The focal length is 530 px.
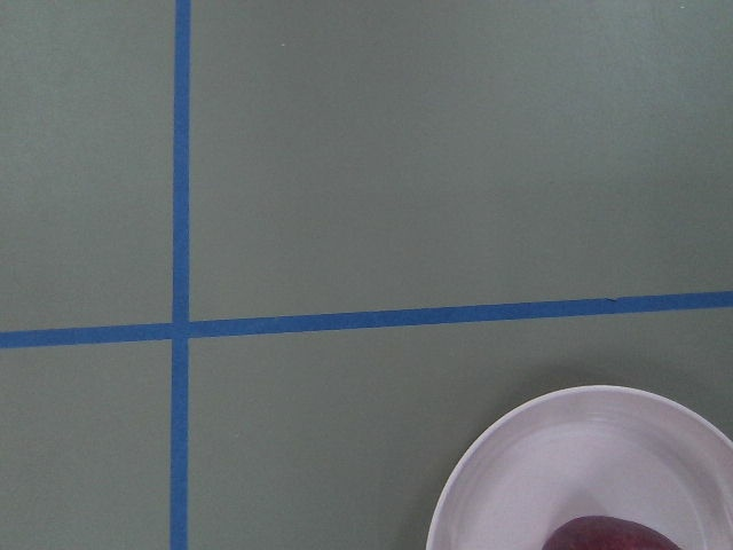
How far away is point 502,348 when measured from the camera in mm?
328

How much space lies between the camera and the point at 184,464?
31.5cm

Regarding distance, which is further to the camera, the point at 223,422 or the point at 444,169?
the point at 444,169

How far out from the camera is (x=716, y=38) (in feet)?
1.192

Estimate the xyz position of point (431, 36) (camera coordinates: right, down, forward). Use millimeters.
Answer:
(44, -163, 360)

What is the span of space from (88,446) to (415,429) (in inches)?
7.66

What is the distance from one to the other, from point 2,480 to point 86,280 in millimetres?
126

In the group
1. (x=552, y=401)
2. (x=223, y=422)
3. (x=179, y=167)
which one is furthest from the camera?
(x=179, y=167)

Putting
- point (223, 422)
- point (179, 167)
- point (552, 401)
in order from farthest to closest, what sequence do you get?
point (179, 167), point (223, 422), point (552, 401)

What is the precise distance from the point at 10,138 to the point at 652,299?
16.70 inches

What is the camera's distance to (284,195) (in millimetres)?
341

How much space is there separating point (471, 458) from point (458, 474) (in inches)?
0.44

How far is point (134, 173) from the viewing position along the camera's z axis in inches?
13.44

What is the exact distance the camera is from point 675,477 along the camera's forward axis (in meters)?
0.309

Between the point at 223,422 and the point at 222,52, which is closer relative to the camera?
the point at 223,422

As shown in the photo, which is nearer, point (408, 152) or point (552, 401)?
point (552, 401)

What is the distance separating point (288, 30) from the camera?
1.177 feet

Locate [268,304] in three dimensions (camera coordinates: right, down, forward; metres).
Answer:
(-0.061, 0.017, 0.330)

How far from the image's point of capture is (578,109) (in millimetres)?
353

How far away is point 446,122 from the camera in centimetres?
35.0

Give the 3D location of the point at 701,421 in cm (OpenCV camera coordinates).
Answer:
(18.9, 8.1, 29.9)

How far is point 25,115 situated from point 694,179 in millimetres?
440

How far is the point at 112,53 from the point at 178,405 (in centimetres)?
23.6
